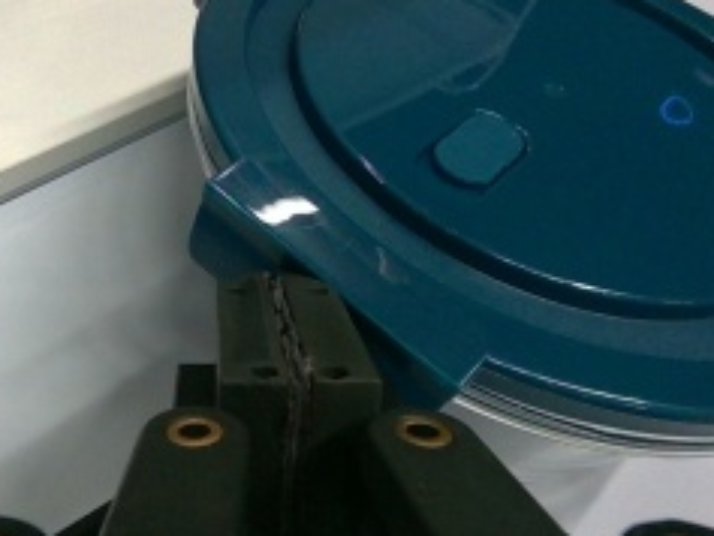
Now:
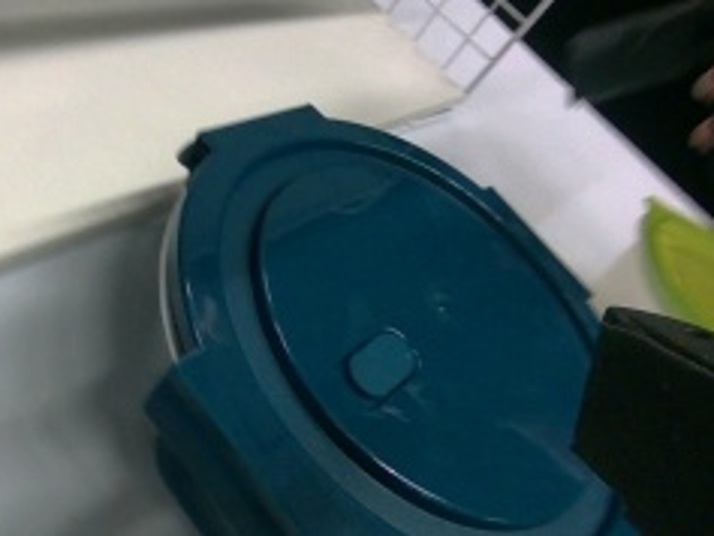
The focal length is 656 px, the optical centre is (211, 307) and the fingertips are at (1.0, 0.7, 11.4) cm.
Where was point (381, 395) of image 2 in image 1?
[484, 182]
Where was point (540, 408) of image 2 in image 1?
[713, 168]
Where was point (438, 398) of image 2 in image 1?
[564, 176]
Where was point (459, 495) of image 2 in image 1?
[622, 281]
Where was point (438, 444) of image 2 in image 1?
[580, 228]
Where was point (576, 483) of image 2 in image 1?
out of view
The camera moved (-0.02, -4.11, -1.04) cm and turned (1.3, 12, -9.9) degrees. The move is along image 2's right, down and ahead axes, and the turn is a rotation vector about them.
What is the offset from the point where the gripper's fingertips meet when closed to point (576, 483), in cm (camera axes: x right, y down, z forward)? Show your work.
Same point in image 1: out of view, so can't triangulate
Depth ≈ 16.0 cm
Right of the camera = (x - centre x) * depth / focal length = (576 - 211) * 16.0 / 656 = 8.9 cm
Down from the camera = (y - centre y) * depth / focal length = (483 - 307) * 16.0 / 656 = 4.3 cm
Offset = (right, down, depth) - fingertips = (8.9, 4.3, 16.0) - (1.0, 0.7, 11.4) = (7.9, 3.6, 4.6) cm
Between the fingers? no
